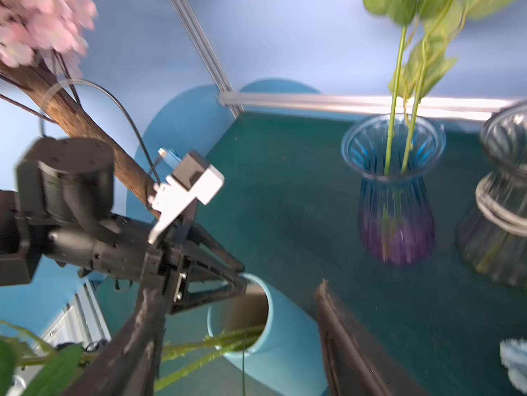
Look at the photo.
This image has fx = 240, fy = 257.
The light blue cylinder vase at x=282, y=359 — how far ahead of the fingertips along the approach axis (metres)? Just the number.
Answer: 0.080
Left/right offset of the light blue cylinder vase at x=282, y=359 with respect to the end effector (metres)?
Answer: 0.050 to the right
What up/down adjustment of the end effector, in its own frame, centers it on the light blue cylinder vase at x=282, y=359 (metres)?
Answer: 0.189 down
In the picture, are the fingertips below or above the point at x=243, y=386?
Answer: above
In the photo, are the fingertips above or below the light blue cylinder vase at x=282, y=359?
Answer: above
